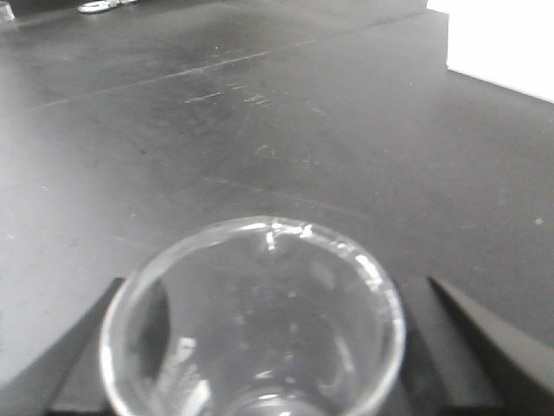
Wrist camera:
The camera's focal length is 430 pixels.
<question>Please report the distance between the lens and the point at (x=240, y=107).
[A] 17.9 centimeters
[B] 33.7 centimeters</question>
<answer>B</answer>
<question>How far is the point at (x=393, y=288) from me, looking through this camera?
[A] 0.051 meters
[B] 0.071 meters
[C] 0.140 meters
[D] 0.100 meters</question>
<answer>D</answer>
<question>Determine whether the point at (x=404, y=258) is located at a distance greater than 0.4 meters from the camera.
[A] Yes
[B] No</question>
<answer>B</answer>
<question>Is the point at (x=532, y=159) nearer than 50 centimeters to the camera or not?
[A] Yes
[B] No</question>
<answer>A</answer>
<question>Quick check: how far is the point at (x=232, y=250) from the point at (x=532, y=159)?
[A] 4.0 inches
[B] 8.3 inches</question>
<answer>B</answer>
